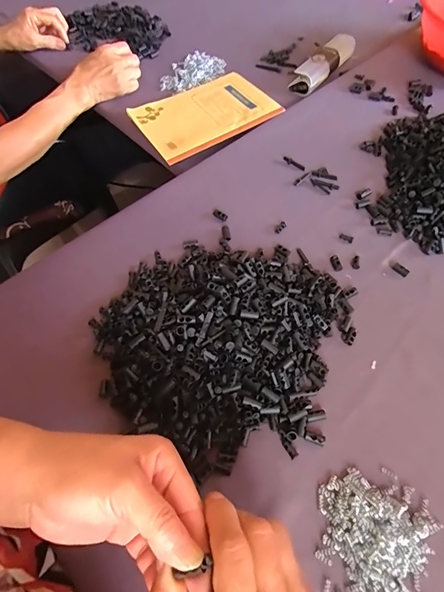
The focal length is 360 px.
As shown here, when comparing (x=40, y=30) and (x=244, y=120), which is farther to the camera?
(x=40, y=30)

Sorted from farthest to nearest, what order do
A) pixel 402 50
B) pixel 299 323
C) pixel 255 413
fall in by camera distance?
pixel 402 50, pixel 299 323, pixel 255 413

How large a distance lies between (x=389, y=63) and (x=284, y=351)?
0.601 meters

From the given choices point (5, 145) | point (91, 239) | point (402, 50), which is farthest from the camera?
point (402, 50)

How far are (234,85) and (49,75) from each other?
0.440 m

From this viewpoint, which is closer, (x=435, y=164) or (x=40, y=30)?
(x=435, y=164)

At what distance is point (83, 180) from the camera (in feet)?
2.324

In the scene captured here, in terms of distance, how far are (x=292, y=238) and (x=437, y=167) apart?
0.216 metres

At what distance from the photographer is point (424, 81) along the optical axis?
60.7 cm

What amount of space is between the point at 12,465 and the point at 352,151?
539 mm

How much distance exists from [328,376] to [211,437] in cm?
12.9

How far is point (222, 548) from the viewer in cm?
19.3

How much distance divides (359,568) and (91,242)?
0.413 metres

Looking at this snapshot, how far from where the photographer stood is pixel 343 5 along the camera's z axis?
2.640 ft

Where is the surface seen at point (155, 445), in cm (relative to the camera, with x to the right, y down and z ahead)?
(-4.4, 9.9, 23.8)

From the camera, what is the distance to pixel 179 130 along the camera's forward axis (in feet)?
1.843

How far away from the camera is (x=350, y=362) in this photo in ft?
1.204

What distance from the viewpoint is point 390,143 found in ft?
1.691

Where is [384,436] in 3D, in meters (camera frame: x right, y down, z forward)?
(0.150, 0.129, 0.333)

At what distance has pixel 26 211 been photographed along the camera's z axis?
714 millimetres

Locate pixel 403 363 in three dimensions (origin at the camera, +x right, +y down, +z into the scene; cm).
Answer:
(18.5, 6.9, 36.7)

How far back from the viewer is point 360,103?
586 millimetres

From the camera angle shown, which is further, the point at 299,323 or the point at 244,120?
the point at 244,120
